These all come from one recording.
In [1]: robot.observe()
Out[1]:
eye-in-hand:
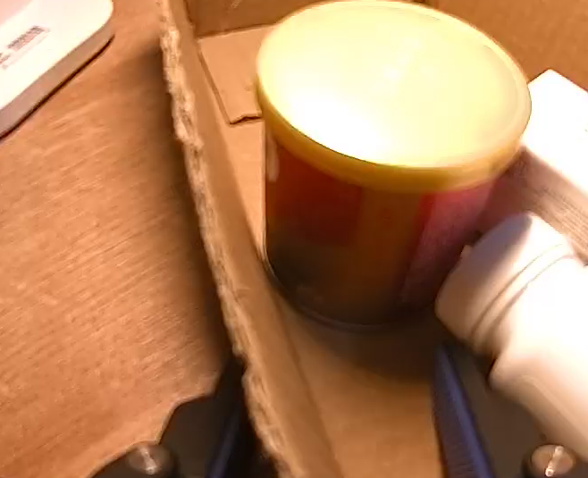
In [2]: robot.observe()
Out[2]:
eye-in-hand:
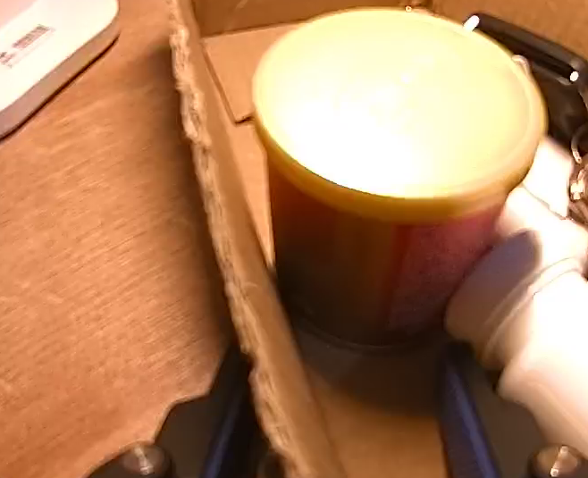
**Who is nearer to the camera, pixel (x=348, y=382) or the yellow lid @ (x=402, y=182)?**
the yellow lid @ (x=402, y=182)

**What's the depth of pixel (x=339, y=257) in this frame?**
10.2 cm

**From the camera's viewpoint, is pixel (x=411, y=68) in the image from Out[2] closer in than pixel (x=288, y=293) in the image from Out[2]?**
yes

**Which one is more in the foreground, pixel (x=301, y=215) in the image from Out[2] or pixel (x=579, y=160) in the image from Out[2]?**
pixel (x=301, y=215) in the image from Out[2]

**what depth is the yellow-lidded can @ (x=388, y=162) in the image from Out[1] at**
8.8 cm

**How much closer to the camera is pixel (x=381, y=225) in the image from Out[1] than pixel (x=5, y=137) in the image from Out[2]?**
7.3 cm

